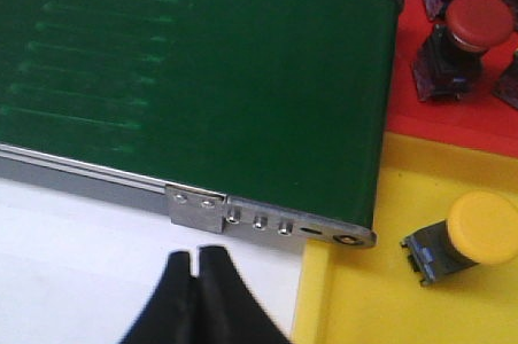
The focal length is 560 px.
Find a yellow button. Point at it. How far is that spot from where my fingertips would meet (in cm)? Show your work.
Where the fingertips would meet: at (207, 294), depth ~ 11.7 cm
Yellow button: at (486, 227), depth ~ 28.4 cm
Ahead = object depth - fingertip depth = 28.4 - 11.7 = 16.7 cm
Right of the fingertips ~ 14.3 cm
Down from the fingertips ~ 1.2 cm
Total distance = sqrt(ahead**2 + right**2 + down**2) = sqrt(16.7**2 + 14.3**2 + 1.2**2) = 22.0 cm
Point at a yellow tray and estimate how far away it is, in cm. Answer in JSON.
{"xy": [486, 325], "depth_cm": 33.7}
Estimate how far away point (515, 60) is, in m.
0.37
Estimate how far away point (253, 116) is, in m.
0.32
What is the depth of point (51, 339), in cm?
34.0
